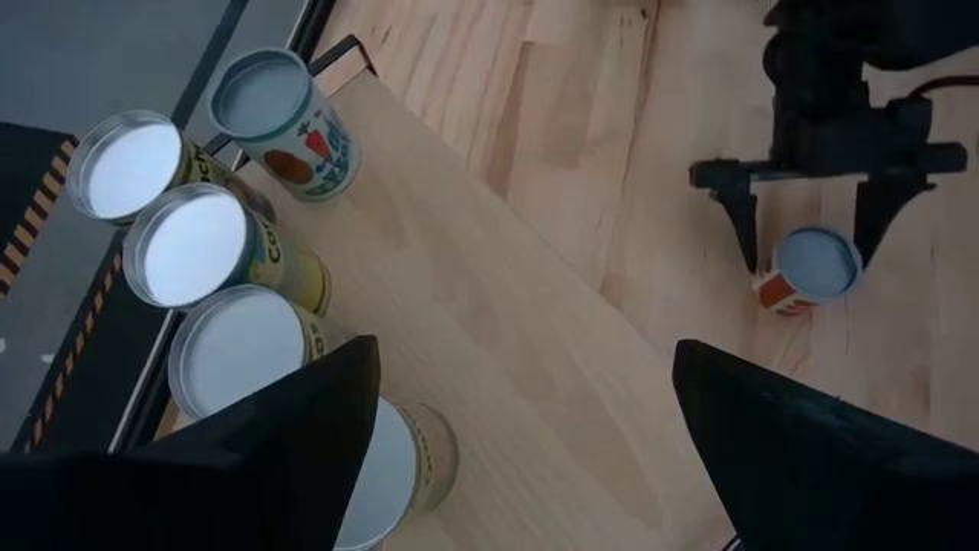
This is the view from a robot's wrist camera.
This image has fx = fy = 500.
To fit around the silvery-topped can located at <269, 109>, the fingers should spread 6 cm.
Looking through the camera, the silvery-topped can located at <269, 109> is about 29 cm away.
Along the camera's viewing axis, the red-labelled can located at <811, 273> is 40 cm out.
